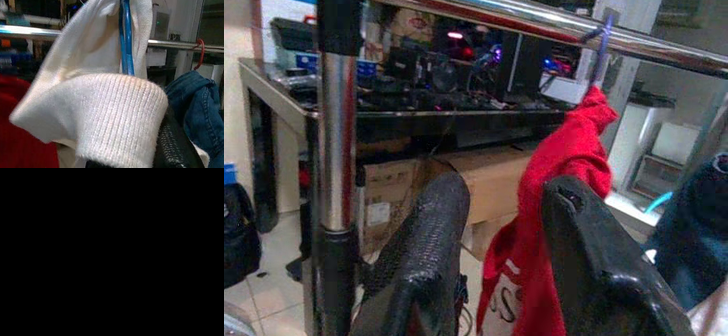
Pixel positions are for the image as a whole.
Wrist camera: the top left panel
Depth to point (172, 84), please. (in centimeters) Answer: 42.9cm
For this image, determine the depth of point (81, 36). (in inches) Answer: 5.7in
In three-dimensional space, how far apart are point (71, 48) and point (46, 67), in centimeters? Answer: 2.4cm
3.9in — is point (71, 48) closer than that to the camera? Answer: no
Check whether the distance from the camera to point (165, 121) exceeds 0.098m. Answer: no
